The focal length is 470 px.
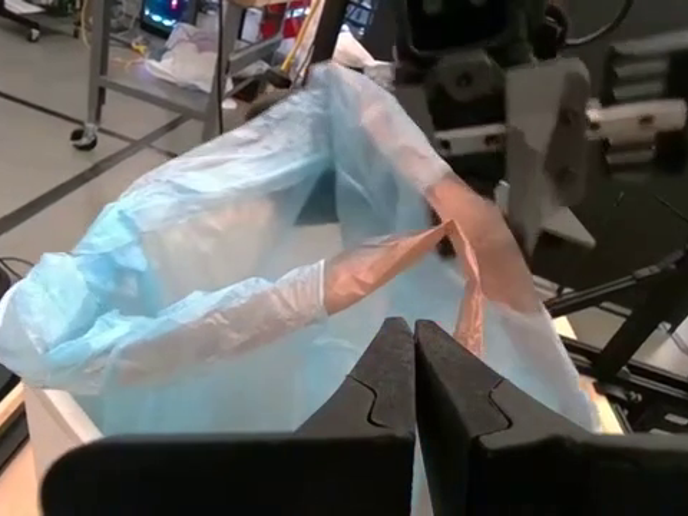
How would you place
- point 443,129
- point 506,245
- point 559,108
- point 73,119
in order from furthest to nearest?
point 73,119
point 443,129
point 559,108
point 506,245

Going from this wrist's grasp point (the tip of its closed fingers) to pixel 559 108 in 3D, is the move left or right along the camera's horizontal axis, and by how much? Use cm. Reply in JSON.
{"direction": "right", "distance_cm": 6.3}

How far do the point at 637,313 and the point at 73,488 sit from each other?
0.848 meters

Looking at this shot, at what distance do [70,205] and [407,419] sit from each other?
96.10 inches

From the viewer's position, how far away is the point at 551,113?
0.164 m

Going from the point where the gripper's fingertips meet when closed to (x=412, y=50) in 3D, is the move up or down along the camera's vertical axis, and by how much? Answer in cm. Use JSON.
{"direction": "up", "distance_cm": 11.1}

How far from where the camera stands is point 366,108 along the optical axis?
0.573ft

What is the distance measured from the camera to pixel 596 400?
73.9cm

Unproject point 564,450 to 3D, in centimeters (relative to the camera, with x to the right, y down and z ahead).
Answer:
(1.9, 1.7, 3.9)

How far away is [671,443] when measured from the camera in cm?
3.4

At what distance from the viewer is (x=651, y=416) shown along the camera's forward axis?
2.659 ft

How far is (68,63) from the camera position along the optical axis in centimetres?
350.9

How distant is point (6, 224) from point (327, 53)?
161.1 centimetres

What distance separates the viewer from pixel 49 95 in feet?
9.808

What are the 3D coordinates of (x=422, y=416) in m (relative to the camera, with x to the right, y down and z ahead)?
(0.015, 0.030, 0.086)

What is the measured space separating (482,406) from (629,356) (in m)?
0.841

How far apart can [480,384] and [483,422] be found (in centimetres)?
1.1

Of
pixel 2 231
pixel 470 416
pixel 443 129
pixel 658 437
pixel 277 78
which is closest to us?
pixel 658 437

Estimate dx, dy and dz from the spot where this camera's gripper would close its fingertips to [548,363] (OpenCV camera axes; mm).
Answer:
(46, 13, 32)

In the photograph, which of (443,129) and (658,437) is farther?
(443,129)

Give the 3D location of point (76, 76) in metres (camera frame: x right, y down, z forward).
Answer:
(-1.861, -1.268, 3.368)

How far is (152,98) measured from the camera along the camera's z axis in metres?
2.512

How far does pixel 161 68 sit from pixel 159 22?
133.8 centimetres

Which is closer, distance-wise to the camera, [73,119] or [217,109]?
[217,109]

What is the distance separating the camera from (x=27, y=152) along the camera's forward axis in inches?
94.49

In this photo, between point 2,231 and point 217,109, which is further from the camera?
point 217,109

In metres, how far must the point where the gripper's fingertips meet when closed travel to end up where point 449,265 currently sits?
0.047
